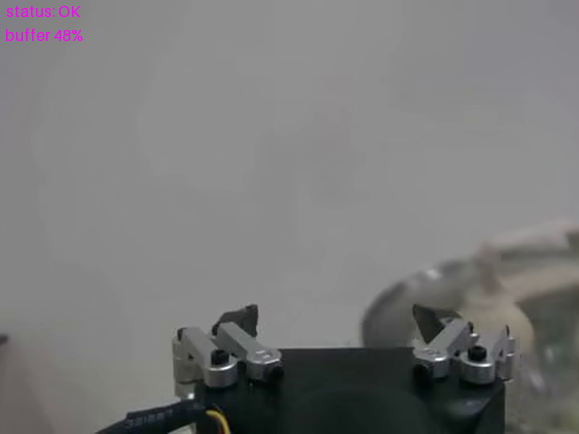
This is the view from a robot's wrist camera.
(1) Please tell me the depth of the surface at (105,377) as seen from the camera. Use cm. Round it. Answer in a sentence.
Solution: The surface at (105,377) has a depth from the camera of 61 centimetres.
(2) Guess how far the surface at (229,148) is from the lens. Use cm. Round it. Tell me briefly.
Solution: The surface at (229,148) sits 57 centimetres from the camera.
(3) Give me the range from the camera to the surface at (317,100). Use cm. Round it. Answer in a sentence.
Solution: The camera's distance to the surface at (317,100) comes out to 56 centimetres.
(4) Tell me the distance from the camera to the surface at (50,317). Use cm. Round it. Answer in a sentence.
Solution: Judging by eye, the surface at (50,317) is 60 centimetres from the camera.
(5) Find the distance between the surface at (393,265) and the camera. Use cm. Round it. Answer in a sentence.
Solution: The z-distance from the camera to the surface at (393,265) is 60 centimetres.
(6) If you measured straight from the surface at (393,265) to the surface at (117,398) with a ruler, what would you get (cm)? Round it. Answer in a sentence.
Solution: distance from the surface at (393,265) to the surface at (117,398) is roughly 48 centimetres
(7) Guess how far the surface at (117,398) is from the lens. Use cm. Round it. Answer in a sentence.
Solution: The range from the camera to the surface at (117,398) is 61 centimetres.
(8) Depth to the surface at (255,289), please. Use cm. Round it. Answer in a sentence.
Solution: The z-distance from the camera to the surface at (255,289) is 60 centimetres.
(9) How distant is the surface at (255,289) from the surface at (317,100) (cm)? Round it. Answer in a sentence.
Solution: Measured in 3D, the distance from the surface at (317,100) to the surface at (255,289) is 30 centimetres.
